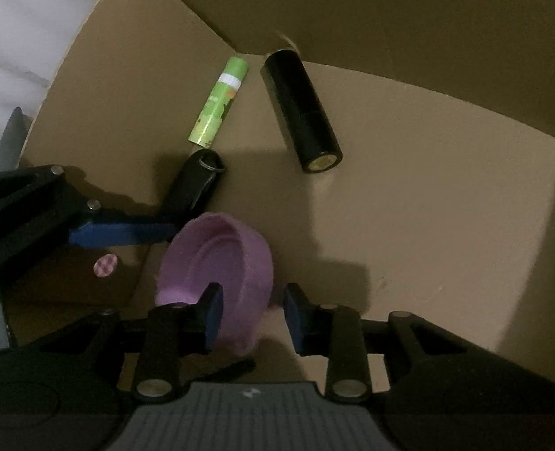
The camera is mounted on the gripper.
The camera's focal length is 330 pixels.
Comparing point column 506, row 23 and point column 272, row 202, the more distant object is point column 272, row 202.
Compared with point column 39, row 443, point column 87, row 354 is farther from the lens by 0.03m.
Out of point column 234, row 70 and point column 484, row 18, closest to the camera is point column 484, row 18.
